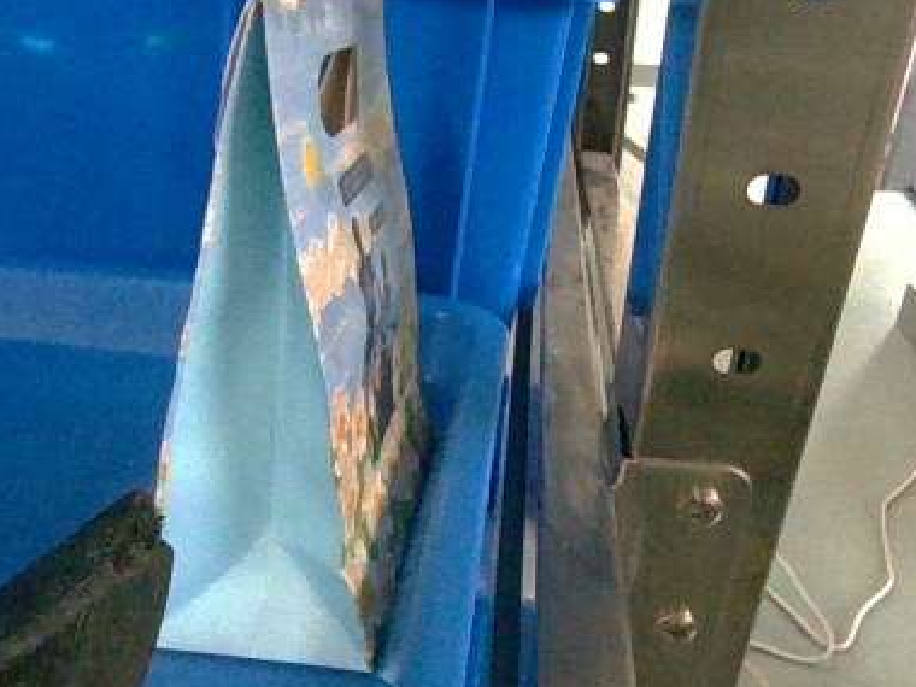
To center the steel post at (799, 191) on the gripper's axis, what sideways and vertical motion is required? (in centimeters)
right by 6.7 centimetres / down by 2.3 centimetres

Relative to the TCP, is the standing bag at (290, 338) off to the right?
no

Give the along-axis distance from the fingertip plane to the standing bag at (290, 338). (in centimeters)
10.7 centimetres

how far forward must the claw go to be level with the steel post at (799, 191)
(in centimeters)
14.3 centimetres

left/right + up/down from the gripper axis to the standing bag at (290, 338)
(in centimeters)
left by 5.2 centimetres / down by 4.4 centimetres

